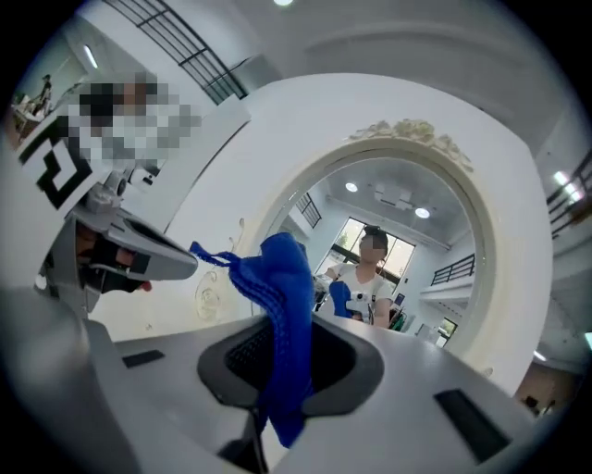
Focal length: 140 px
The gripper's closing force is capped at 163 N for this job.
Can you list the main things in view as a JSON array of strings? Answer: ["blue item with a textured surface", "gripper", "round mirror", "person with a blurred face", "black railings", "ceiling lights", "windows"]
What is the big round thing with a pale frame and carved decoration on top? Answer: It is a mirror, showing a reflection of a person and the room.
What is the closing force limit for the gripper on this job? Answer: The gripper's closing force is limited to 163 N.
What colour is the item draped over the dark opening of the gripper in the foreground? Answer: Bright blue
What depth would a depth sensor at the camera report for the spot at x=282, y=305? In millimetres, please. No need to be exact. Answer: approx. 87 millimetres
